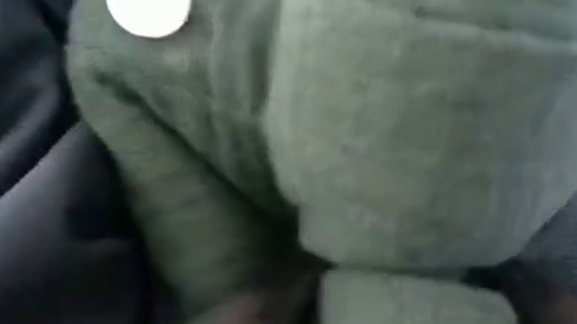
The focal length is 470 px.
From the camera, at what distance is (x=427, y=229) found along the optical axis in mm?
86

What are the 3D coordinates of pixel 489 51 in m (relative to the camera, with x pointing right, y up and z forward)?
(0.031, 0.017, 0.070)

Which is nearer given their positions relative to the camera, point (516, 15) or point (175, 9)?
point (516, 15)

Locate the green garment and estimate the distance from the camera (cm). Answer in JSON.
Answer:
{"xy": [411, 318], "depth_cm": 7.1}

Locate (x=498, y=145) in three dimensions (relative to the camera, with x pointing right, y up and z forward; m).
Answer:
(0.036, 0.003, 0.078)

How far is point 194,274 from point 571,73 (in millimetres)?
93

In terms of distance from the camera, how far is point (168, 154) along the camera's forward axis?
0.380 ft

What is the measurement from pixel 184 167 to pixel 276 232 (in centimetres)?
2.7

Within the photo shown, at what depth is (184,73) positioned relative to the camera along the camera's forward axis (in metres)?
0.104

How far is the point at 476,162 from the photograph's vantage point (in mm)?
79

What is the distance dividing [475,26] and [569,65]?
0.056ft

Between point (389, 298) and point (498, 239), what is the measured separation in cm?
2.8

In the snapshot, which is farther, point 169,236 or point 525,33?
point 169,236

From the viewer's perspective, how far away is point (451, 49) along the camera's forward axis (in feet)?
0.234

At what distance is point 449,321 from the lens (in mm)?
70

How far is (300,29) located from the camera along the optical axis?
81 mm

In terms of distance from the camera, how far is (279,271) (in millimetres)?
82
